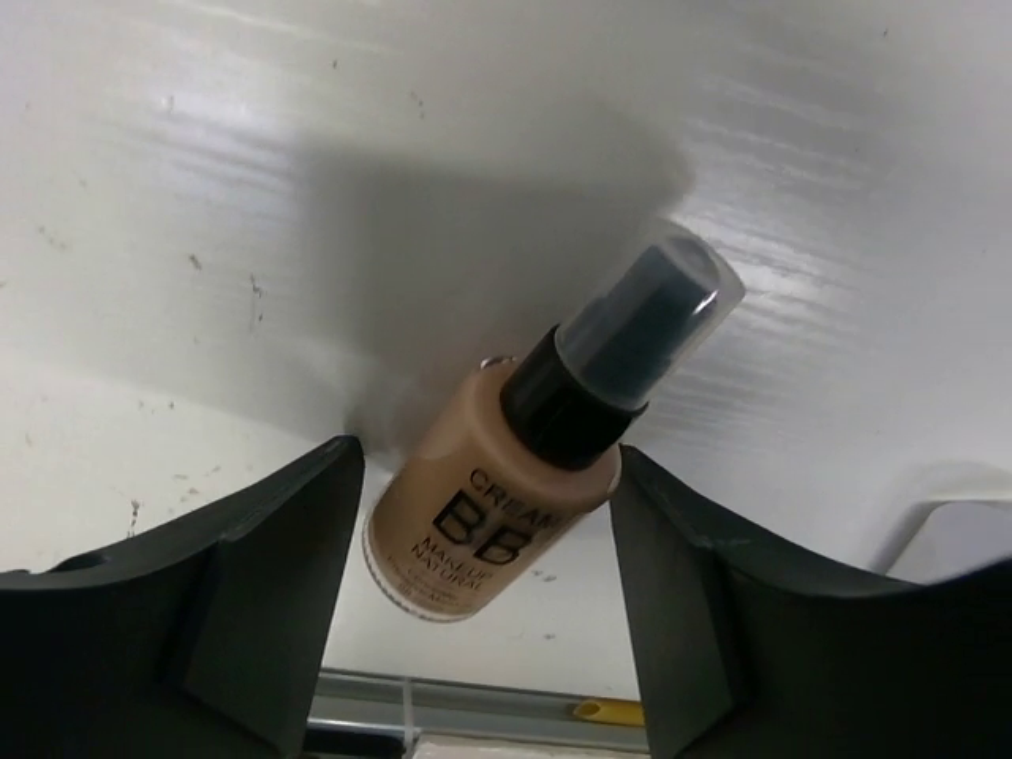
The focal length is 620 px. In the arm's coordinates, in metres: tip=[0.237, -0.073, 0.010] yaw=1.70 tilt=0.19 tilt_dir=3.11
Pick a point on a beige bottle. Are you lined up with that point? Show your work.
Beige bottle: at (475, 524)
Where the gripper would land: (480, 454)
Offset right in the image ≈ 0.000 m
Offset up in the image ≈ 0.015 m (measured in the arm's xy plane; from this camera angle, the point appears below the landing spot)
Image right, in the arm's axes = (cos(yaw), sin(yaw)) = (cos(1.70), sin(1.70)) = (-0.129, 0.992)
Image up, in the arm's axes = (-sin(yaw), cos(yaw)) = (-0.992, -0.129)
Move = offset right × image right + offset up × image up = 0.000 × (-0.129, 0.992) + 0.015 × (-0.992, -0.129) = (-0.015, -0.002) m
New position = tip + move = (0.237, -0.073) + (-0.015, -0.002) = (0.222, -0.075) m
Distance to move = √((-0.015)² + (-0.002)²) = 0.015 m
Lined up (within 0.02 m)? 0.015 < 0.02, so yes
